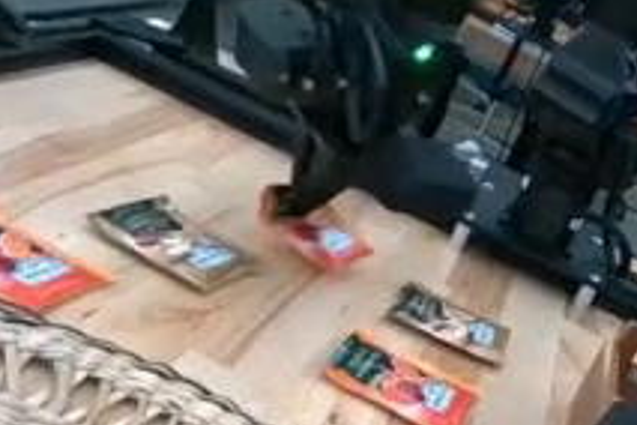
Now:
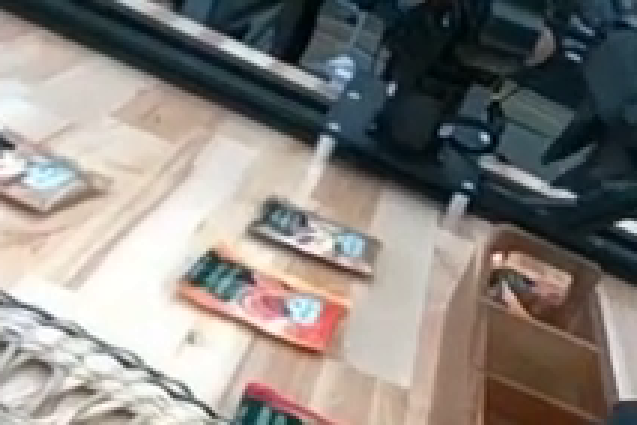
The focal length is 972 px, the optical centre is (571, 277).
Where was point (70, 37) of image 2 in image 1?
[233, 125]
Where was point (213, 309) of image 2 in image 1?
[353, 391]
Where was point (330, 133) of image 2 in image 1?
[465, 222]
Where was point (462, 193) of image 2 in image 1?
[589, 286]
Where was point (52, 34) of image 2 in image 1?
[217, 122]
